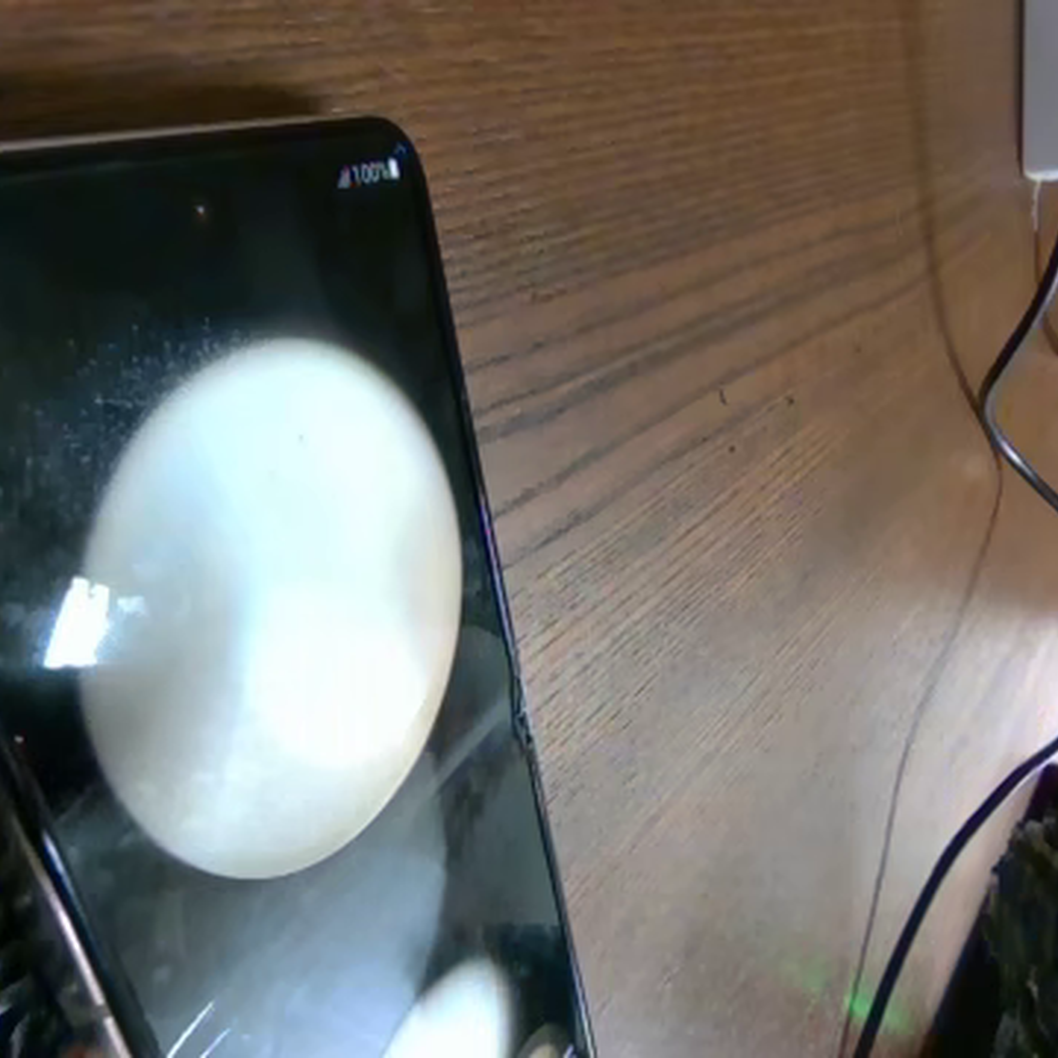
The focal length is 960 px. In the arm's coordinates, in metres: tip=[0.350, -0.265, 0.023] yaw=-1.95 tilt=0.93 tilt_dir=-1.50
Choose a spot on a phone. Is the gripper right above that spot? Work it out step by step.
Phone: pixel (107, 333)
Going straight down, the gripper lands at: (310, 770)
Gap right in the image ≈ -0.033 m
Gap up in the image ≈ 0.050 m
Image right, in the arm's axes = (cos(yaw), sin(yaw)) = (cos(-1.95), sin(-1.95)) = (-0.370, -0.929)
Image up, in the arm's axes = (-sin(yaw), cos(yaw)) = (0.929, -0.370)
Move = gap right * image right + gap up * image up = -0.033 * (-0.370, -0.929) + 0.050 * (0.929, -0.370) = (0.059, 0.012) m
Target = tip + move = (0.350, -0.265) + (0.059, 0.012) = (0.409, -0.253) m
Length of the move = sqrt(0.059^2 + 0.012^2) = 0.060 m
Lined up (within 0.02 m)? 0.060 >= 0.02, so no
